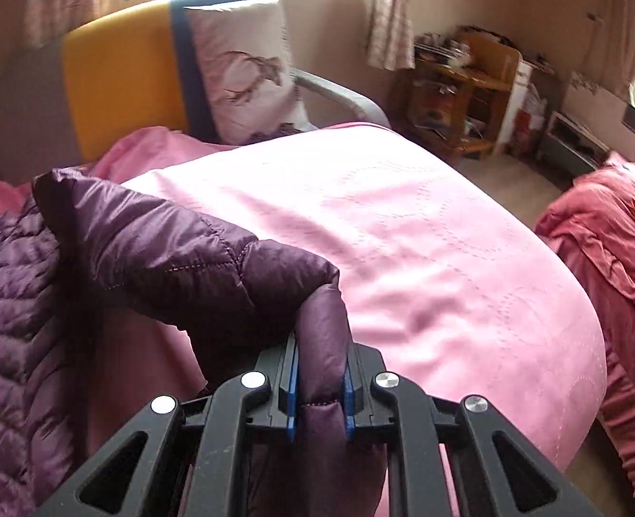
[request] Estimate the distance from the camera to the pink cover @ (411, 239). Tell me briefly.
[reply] 28.7 centimeters or so.
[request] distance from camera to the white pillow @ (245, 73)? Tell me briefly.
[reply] Somewhere near 73.3 centimeters.
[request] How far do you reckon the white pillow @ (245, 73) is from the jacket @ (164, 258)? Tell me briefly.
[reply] Estimated: 84.6 centimeters.
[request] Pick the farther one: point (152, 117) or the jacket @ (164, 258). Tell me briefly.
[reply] Point (152, 117) is further.
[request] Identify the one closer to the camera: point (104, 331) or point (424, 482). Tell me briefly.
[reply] Point (424, 482) is the nearer one.
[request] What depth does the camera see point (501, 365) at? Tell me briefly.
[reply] It's roughly 19.4 centimeters from the lens.
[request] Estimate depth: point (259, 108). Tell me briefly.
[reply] Estimated at 80.5 centimeters.
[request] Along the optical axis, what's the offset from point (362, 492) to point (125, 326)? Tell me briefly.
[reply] Something like 12.7 centimeters.
